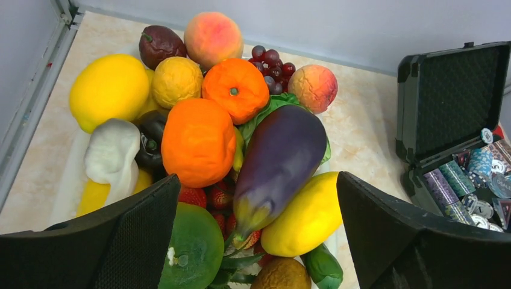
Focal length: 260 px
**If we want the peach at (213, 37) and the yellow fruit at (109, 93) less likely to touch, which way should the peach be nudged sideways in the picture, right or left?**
right

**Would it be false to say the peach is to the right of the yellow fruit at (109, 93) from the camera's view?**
no

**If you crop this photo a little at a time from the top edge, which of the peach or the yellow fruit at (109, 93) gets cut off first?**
the peach

